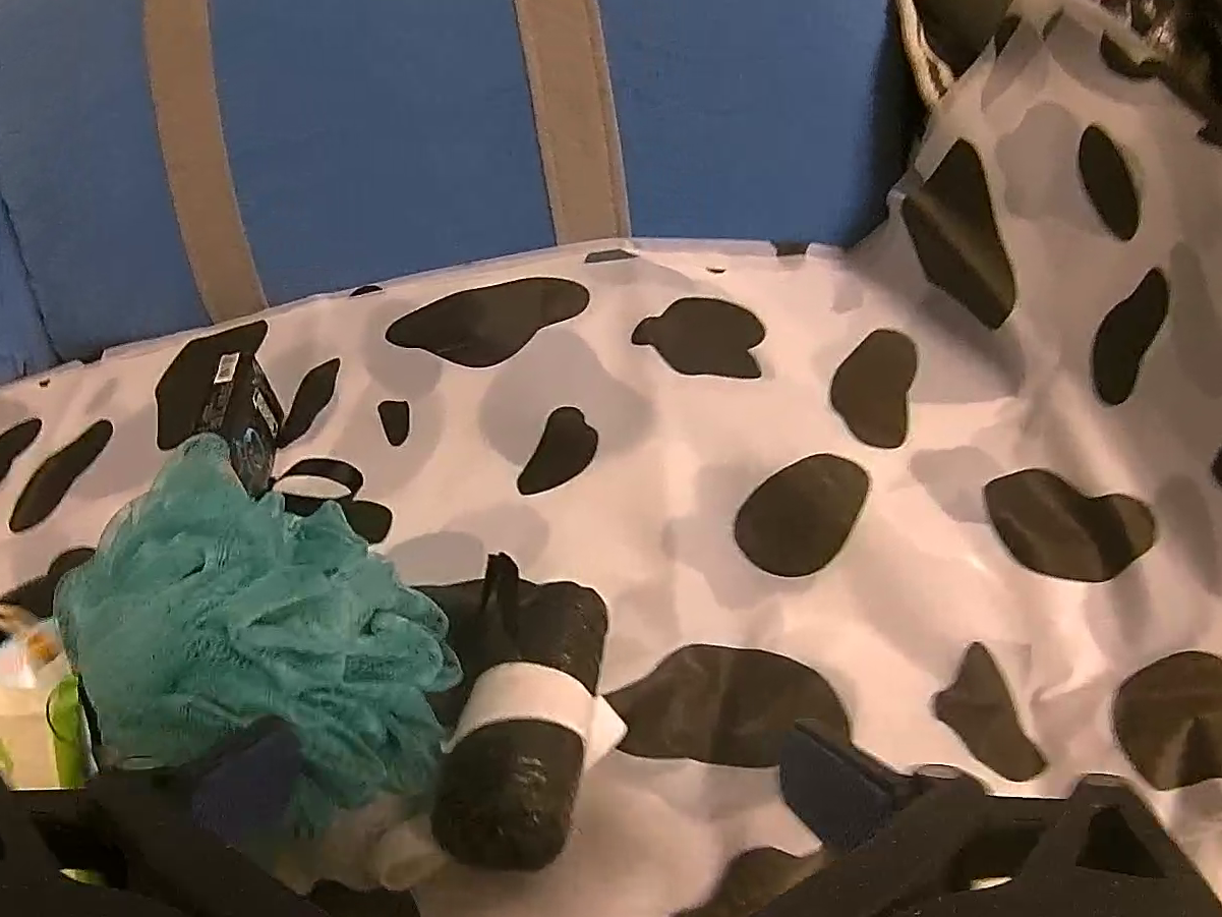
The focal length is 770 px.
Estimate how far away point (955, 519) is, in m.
0.266
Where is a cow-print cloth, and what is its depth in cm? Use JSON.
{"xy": [1005, 489], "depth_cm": 26.9}
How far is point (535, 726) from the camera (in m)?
0.198
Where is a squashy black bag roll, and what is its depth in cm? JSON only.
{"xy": [530, 649], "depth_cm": 21.8}
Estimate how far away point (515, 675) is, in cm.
21.1
